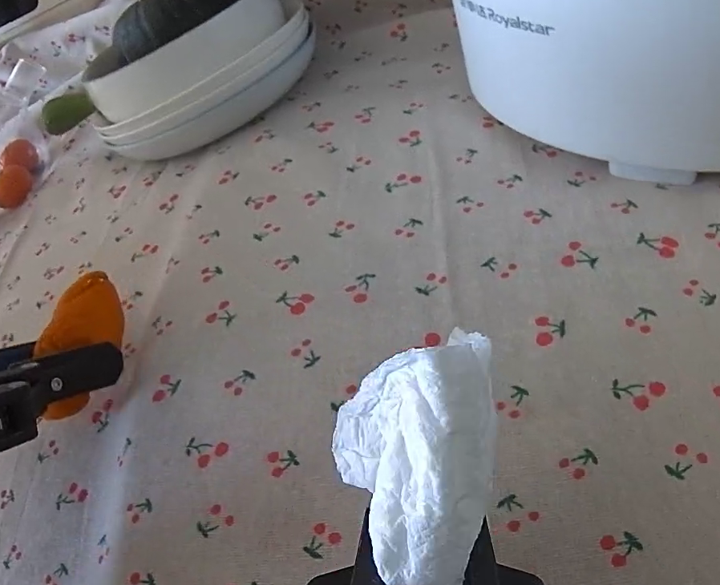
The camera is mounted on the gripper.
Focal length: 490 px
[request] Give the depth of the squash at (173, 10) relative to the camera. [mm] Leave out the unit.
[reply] 345
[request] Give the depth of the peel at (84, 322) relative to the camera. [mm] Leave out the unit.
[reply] 229
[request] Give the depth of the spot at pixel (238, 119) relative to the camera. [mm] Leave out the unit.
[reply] 357
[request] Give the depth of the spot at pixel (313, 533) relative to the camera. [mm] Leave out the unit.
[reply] 168
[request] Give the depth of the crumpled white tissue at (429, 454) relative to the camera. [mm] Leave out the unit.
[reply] 88
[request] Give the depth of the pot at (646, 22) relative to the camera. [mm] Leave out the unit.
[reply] 184
